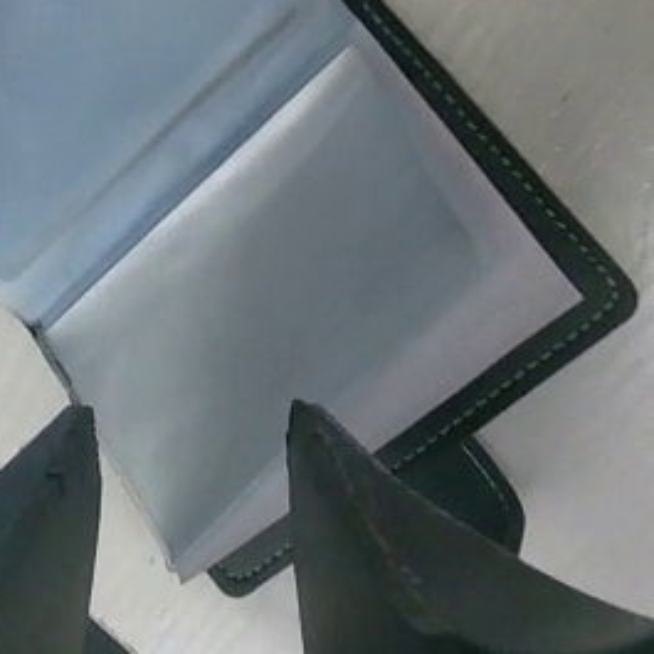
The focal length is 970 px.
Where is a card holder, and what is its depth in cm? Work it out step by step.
Position in the image: (159, 114)
Endpoints: (21, 317), (377, 0)
Apparent span = sqrt((377 - 21)^2 + (317 - 0)^2) = 477 px
True span: about 9.9 cm
Distance = focal length * true span / apparent span = 970 * 9.9 / 477 = 20.1 cm
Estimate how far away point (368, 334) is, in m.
0.190
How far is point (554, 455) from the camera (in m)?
0.184
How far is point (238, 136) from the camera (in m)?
0.187
